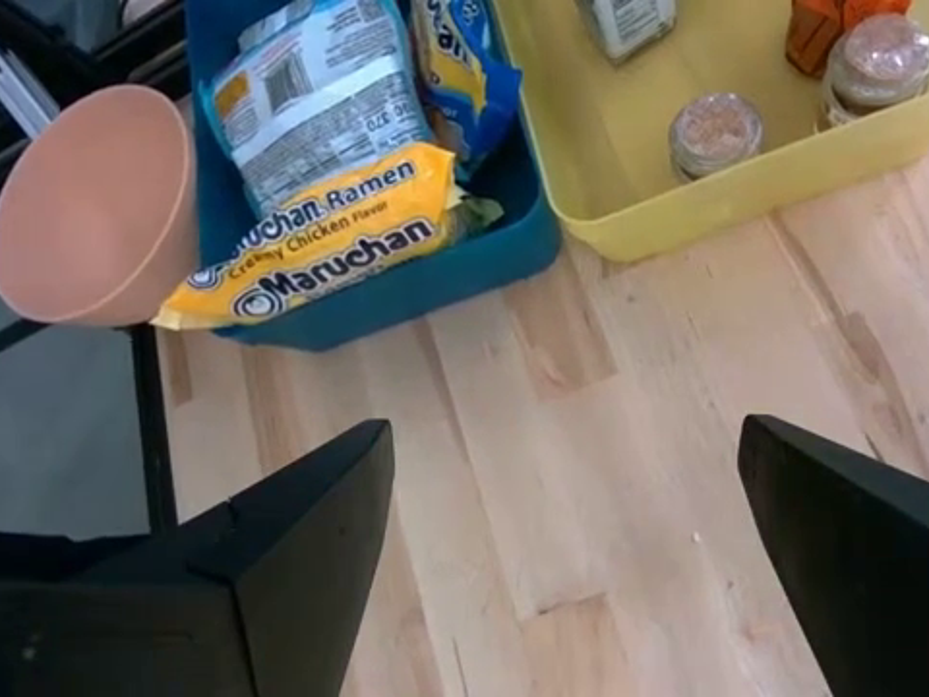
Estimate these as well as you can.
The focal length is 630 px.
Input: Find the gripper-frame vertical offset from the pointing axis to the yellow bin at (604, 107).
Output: up by 5.5 cm
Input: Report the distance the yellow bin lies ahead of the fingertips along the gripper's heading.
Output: 28.1 cm
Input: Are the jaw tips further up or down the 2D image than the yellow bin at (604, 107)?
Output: down
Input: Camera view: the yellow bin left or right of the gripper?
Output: right
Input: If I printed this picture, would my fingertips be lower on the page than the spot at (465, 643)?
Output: no
